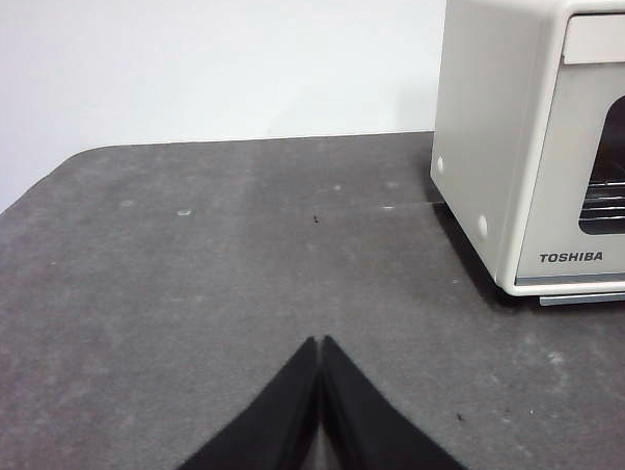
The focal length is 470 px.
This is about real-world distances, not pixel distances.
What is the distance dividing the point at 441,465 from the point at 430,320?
0.928 feet

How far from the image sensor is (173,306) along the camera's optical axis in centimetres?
36.9

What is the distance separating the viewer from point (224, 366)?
30.9 cm

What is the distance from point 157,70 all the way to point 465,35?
474 mm

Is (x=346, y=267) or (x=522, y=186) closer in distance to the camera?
(x=522, y=186)

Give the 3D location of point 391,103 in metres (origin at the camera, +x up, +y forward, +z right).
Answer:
(0.201, 0.720, 0.121)

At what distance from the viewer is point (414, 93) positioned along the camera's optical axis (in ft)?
2.341

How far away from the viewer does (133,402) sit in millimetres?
287

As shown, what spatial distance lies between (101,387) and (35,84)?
558 mm

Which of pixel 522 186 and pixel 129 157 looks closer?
pixel 522 186

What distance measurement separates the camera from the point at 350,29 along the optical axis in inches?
26.21

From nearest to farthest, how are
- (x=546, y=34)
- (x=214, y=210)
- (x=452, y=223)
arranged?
(x=546, y=34), (x=452, y=223), (x=214, y=210)

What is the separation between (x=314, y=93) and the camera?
70.8cm

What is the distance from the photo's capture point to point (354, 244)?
440mm

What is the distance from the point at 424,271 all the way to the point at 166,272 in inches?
8.71

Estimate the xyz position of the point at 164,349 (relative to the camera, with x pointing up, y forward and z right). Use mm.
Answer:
(-79, 326, -101)

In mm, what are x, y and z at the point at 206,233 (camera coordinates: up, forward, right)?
(2, 473, -106)

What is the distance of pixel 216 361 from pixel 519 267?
210 mm

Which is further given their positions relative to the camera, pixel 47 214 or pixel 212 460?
pixel 47 214

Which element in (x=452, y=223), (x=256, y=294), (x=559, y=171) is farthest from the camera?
(x=452, y=223)

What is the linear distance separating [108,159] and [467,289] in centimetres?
54.1

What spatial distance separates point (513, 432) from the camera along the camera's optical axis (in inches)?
10.08

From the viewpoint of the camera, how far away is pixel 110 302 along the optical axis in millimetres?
379
